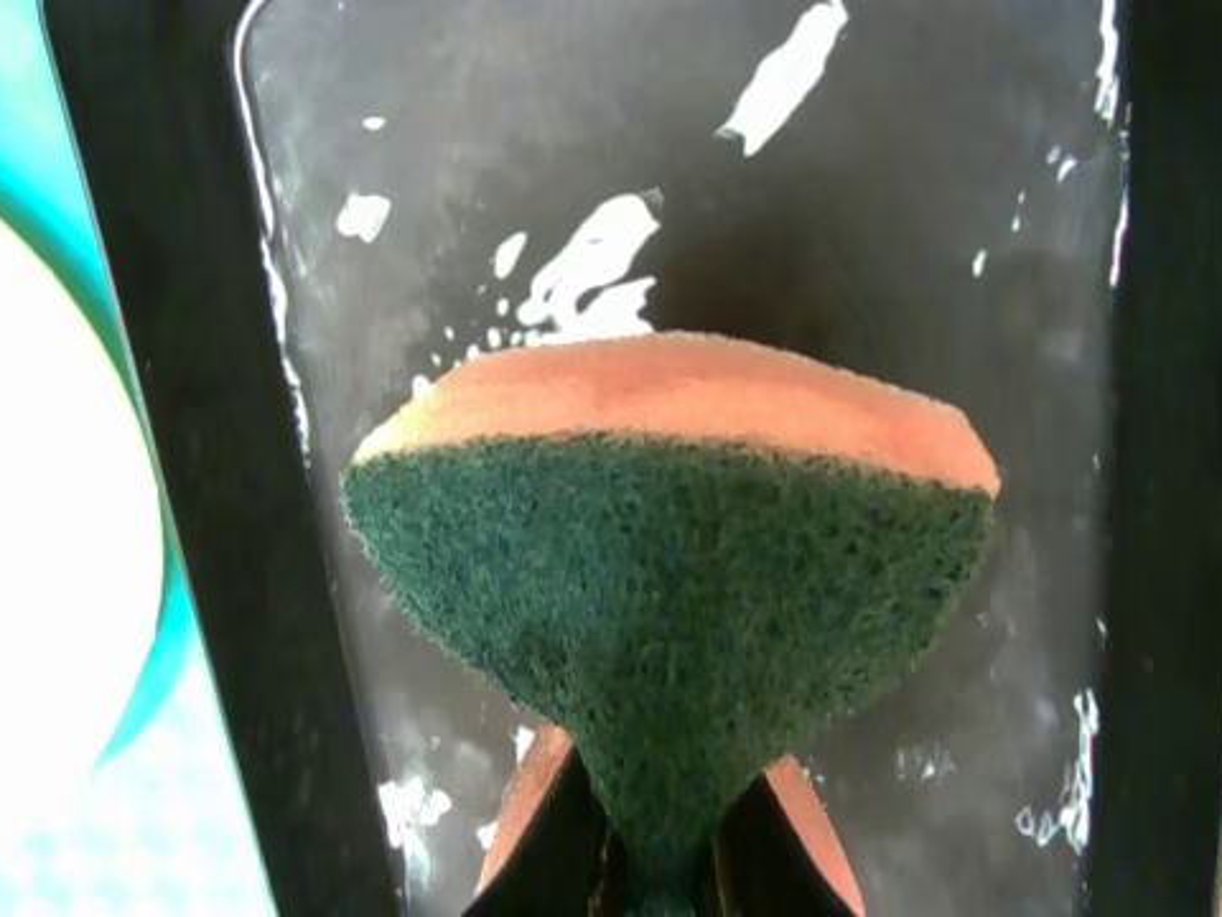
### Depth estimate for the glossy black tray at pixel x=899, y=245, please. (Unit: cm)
16.5cm or so.

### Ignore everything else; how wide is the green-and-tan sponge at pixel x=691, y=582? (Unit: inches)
Something like 1.8in.

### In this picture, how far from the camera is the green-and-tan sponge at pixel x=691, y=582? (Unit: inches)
Approximately 2.8in.

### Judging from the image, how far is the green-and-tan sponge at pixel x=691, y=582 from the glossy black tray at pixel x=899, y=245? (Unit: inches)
They're about 4.6in apart.

